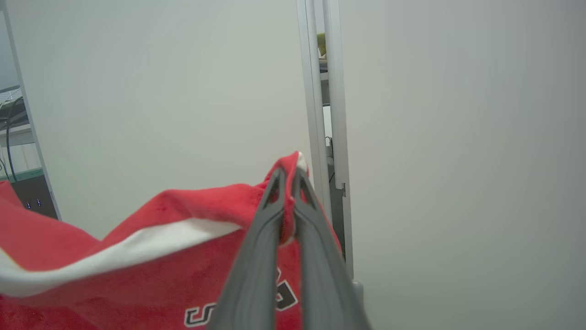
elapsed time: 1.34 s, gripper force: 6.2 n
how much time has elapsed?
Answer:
1.34 s
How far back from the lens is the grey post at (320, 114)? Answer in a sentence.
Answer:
Seen from the camera, the grey post at (320, 114) lies at a depth of 51.0 cm.
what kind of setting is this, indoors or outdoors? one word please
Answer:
indoors
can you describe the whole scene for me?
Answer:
a gripper is pinching a piece of red fabric with a white stripe and some dark lettering outlined in white, and the cloth drapes off to the left. behind it are plain pale panels with a narrow gap between them. through the gap and at the left edge you can glimpse some shelves and other stuff.
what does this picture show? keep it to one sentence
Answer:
a gripper holding up a red and white cloth in front of pale panels.
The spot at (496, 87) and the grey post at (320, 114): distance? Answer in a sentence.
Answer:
The distance of the spot at (496, 87) from the grey post at (320, 114) is about 33.9 cm.
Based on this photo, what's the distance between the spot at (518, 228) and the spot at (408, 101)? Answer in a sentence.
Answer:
The actual distance between the spot at (518, 228) and the spot at (408, 101) is close to 36.3 cm.
